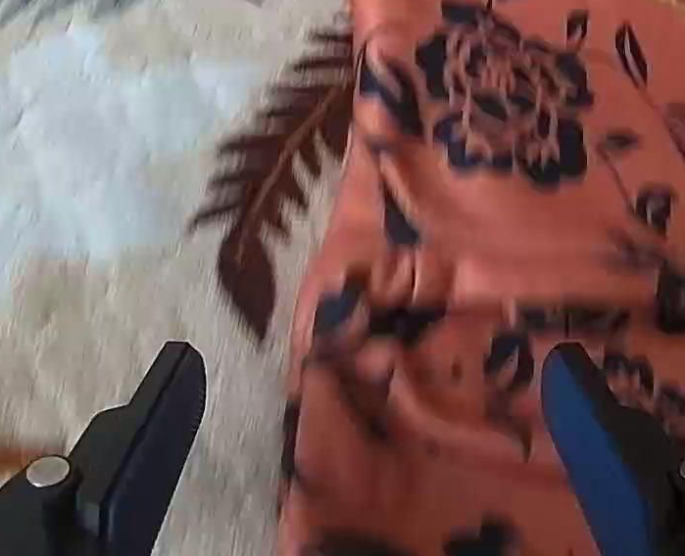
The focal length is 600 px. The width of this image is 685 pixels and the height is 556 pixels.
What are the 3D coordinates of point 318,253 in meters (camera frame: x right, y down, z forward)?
(-0.006, -0.006, 0.154)

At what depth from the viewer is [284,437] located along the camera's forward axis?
14.6cm

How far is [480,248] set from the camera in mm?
160

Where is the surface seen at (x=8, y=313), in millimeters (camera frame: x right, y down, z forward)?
(-85, 12, 137)

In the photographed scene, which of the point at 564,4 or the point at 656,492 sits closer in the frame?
the point at 656,492

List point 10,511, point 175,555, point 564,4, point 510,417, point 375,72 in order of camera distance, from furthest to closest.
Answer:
point 564,4, point 375,72, point 510,417, point 175,555, point 10,511

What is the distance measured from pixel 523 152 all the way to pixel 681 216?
0.214 ft

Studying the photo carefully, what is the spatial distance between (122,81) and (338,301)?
9.7 centimetres

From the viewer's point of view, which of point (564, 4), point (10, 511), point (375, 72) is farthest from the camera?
point (564, 4)

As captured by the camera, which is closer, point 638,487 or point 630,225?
point 638,487

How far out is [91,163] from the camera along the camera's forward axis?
0.519 feet

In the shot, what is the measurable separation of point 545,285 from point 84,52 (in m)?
0.158

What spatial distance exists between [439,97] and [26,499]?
6.08 inches

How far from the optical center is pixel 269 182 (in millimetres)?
171

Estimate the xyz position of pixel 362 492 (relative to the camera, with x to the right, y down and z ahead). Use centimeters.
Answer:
(0.4, 5.0, 13.4)

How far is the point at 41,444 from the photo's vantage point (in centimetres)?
12.7

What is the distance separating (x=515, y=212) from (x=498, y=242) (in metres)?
0.013

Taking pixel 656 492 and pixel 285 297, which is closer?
pixel 656 492

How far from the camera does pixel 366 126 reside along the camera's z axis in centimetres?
16.9

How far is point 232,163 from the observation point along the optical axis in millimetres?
170

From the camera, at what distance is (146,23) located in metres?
0.180

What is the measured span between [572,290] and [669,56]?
0.439 ft

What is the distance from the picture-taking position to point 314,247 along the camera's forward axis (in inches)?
6.60
